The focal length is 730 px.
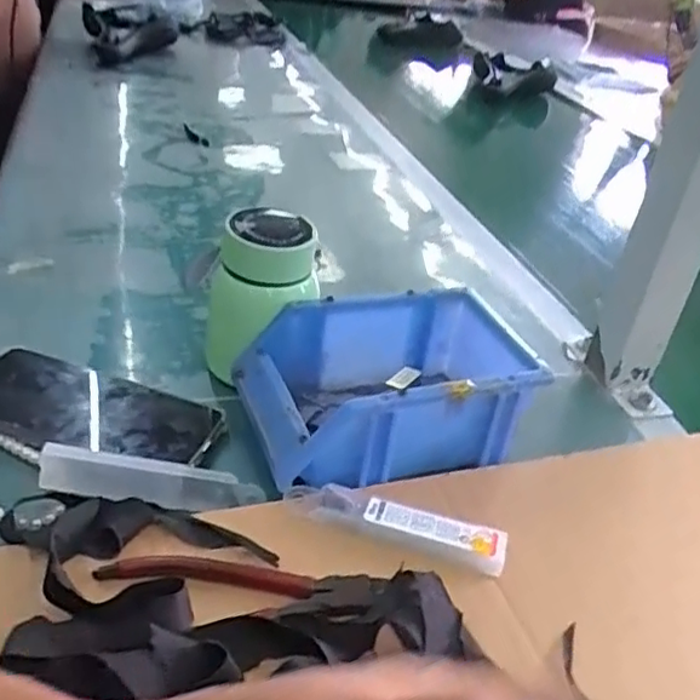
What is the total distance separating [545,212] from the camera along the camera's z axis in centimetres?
267.5

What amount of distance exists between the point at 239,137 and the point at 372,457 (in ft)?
2.58

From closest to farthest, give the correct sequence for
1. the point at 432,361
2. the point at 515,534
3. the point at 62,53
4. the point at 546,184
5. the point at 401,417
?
the point at 401,417
the point at 515,534
the point at 432,361
the point at 62,53
the point at 546,184

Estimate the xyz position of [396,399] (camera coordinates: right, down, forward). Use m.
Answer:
(0.027, 0.028, 0.418)

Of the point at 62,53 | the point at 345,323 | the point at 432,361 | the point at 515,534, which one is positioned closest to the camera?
the point at 515,534

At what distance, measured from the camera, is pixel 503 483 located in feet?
1.55

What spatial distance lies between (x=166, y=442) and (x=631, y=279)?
0.36 m

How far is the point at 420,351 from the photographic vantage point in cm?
56.2

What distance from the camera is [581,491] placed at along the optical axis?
1.572ft

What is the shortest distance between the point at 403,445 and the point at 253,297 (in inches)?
5.96

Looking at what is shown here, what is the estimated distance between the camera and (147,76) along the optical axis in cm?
139.1

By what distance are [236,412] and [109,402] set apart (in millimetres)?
89

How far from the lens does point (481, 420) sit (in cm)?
46.1

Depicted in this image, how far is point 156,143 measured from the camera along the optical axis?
108.4 centimetres

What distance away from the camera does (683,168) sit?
503 millimetres

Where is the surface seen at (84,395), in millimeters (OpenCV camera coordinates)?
(-177, 30, 486)

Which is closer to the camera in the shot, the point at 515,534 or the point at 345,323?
the point at 515,534

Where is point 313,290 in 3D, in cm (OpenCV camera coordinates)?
(-2.8, -4.5, 54.4)

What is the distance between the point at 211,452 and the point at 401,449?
0.395ft

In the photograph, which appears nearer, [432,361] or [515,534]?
[515,534]

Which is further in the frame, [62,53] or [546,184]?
[546,184]

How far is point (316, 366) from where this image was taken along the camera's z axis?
1.730 feet

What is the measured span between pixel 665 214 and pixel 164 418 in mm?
378
